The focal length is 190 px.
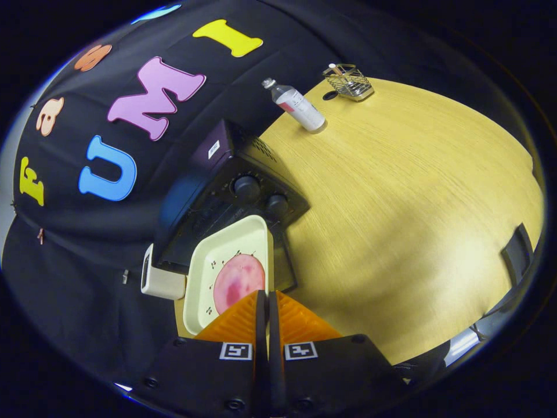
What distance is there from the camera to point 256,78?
22.57 inches

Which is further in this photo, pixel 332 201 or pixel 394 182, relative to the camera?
pixel 332 201

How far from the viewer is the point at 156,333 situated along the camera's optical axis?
57.7 centimetres

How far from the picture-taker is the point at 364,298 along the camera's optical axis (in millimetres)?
218

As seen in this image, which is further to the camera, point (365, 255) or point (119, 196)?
point (119, 196)

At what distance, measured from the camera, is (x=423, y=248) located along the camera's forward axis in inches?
7.38

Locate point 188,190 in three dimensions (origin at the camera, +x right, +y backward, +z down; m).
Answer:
(-0.148, -0.289, -0.036)

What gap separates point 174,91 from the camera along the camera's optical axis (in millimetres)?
501

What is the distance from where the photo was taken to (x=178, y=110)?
0.562 meters

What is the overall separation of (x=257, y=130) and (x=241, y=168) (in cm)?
58.7

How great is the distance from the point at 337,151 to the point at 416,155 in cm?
16.5

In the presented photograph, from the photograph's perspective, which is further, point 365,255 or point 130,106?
point 130,106

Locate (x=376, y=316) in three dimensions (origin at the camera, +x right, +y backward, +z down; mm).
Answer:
(135, -191, 161)

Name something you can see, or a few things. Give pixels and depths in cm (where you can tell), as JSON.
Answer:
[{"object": "cream square tray", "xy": [230, 255]}, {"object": "black toaster oven", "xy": [215, 173], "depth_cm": 23.5}, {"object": "table", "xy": [411, 191], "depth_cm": 22.8}, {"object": "clear plastic bottle", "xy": [296, 105]}, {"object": "wire basket", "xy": [348, 82]}]

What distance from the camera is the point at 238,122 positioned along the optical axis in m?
0.680

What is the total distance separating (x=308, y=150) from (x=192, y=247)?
35.1 cm

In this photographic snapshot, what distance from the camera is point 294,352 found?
58 mm

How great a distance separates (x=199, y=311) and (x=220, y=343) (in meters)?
0.167
